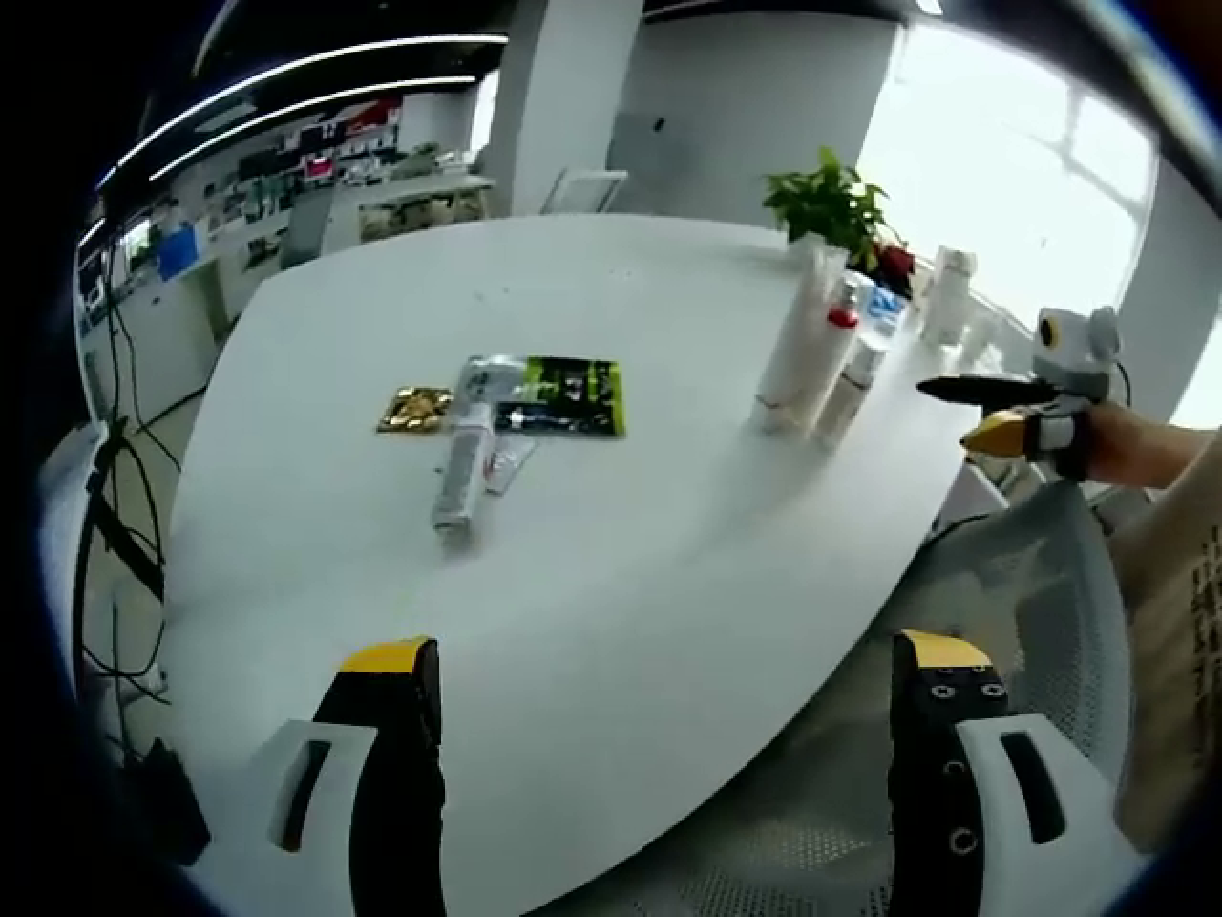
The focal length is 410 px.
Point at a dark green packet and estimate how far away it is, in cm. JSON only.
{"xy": [566, 396], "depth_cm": 36.2}
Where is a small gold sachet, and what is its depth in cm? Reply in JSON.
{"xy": [413, 407], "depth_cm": 31.8}
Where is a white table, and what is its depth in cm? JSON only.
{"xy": [631, 554], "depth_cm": 26.0}
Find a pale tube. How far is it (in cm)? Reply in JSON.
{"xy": [461, 478], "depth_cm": 23.9}
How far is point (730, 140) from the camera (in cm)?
206.1
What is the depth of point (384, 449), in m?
0.279
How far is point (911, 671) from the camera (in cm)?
7.9
